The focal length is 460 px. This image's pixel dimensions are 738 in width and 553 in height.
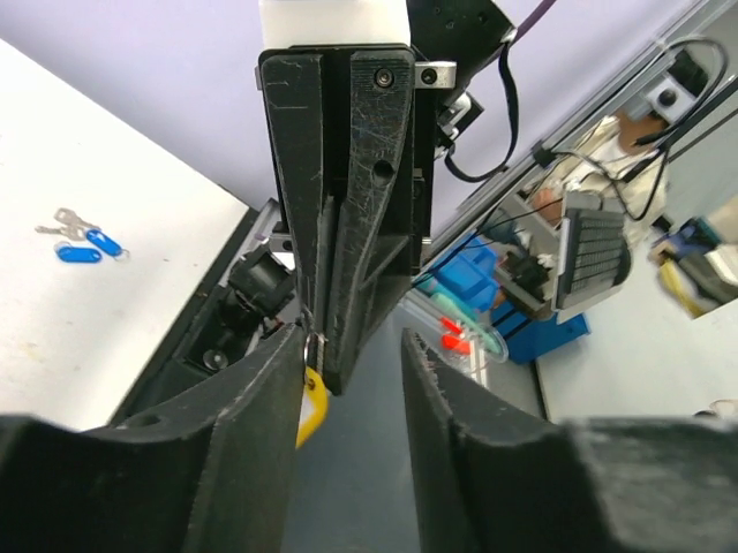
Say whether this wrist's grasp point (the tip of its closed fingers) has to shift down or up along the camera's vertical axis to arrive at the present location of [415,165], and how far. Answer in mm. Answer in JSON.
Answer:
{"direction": "up", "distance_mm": 68}

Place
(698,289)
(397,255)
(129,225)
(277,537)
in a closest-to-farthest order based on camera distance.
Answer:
(277,537) < (397,255) < (129,225) < (698,289)

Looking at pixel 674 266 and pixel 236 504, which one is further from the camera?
pixel 674 266

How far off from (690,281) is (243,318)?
252.7 centimetres

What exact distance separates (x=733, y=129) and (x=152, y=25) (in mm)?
3572

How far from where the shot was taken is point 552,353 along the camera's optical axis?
2.758 metres

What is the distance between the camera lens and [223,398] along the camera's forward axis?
0.086 metres

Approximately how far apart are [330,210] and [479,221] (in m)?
0.660

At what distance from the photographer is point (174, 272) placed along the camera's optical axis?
0.637 m

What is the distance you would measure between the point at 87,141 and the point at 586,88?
0.752 meters

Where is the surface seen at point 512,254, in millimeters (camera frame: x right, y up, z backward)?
(489, 92, -1520)

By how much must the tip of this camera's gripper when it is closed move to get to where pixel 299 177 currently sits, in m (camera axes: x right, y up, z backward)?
(-0.020, 0.055, -0.018)

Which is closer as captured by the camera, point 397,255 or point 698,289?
point 397,255

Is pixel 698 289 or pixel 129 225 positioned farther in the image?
pixel 698 289

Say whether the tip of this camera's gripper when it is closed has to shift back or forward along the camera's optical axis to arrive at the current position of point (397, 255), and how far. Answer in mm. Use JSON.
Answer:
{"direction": "forward", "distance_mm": 53}

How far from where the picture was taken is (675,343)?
2.219 m

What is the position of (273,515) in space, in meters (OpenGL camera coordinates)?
(-0.021, -0.054, -0.103)

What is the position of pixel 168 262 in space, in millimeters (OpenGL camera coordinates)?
(-281, 28, -642)

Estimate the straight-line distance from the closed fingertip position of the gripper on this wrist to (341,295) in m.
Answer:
0.015

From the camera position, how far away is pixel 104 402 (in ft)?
1.578

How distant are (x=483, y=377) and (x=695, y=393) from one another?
165.6cm

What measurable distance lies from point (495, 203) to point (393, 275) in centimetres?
60.8

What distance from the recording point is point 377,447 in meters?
0.688

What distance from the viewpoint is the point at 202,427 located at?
68 mm

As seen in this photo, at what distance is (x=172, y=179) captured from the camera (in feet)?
2.439

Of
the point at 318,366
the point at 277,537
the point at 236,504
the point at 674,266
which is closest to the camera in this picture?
the point at 236,504

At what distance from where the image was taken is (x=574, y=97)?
2.212 feet
